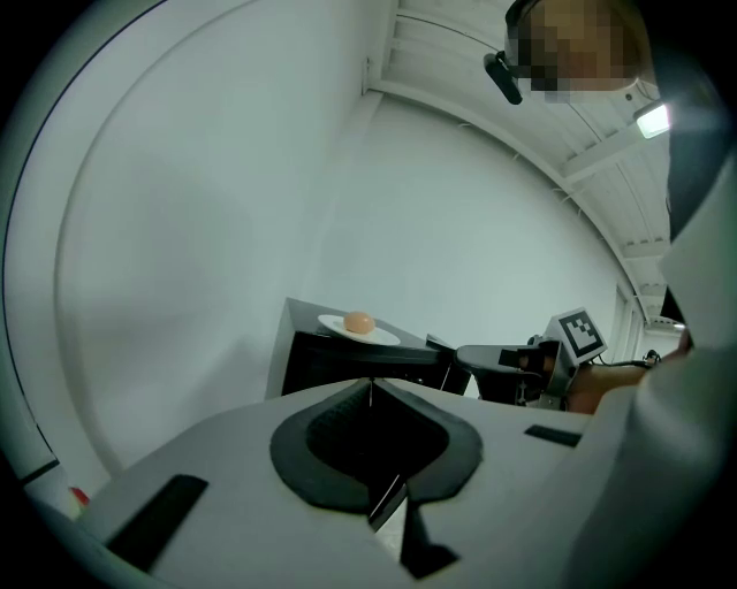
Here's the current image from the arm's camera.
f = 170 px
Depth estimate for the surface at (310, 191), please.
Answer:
roughly 0.924 meters
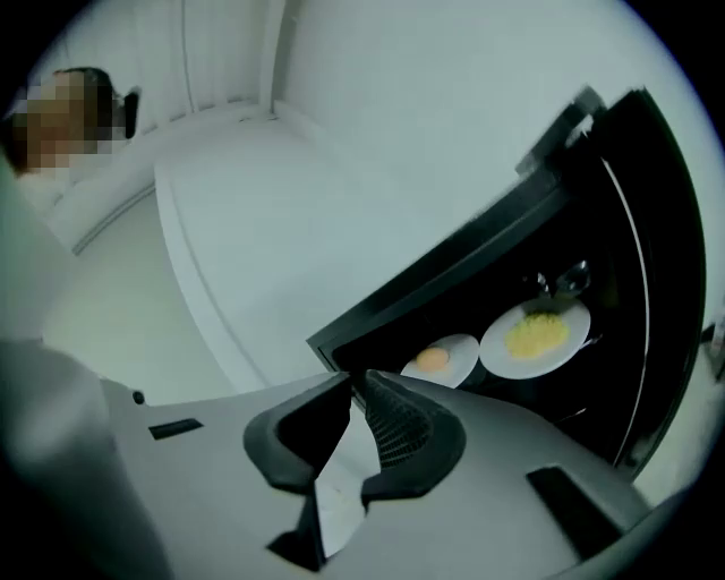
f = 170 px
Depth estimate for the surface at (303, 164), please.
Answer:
roughly 0.899 meters
